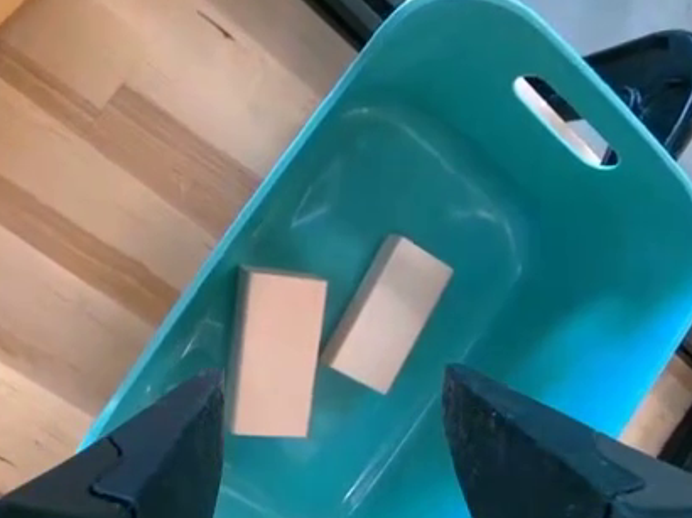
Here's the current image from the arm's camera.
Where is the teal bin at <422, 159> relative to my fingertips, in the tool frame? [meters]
You'd move 0.047 meters right, 0.028 meters up and 0.144 meters forward.
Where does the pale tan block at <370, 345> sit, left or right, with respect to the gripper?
Right.
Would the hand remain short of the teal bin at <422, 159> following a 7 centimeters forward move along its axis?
Yes
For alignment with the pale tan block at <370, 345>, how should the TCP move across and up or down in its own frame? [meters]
Move 0.023 meters right and 0.043 meters down.
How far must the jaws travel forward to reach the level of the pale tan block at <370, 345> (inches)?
Looks like 4.3 inches.
